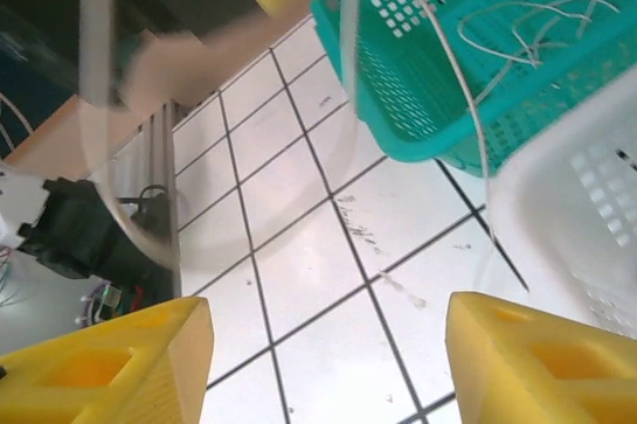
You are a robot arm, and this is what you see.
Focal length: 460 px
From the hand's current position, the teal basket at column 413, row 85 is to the right.
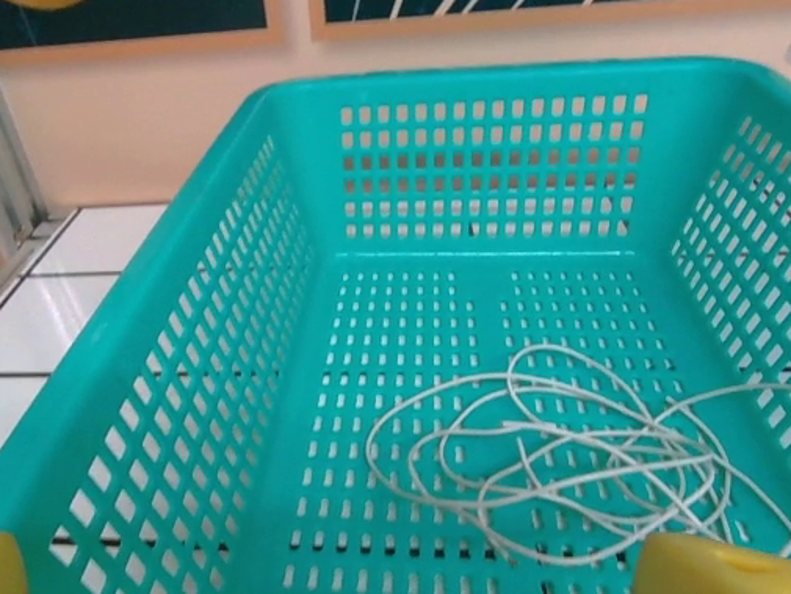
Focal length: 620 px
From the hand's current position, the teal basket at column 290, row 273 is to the left.
